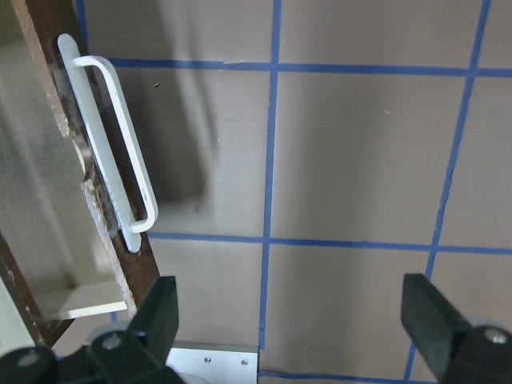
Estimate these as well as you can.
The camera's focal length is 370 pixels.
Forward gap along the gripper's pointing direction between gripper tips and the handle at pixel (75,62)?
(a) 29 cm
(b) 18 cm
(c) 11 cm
b
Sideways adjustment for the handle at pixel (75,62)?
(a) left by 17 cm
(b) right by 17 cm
a
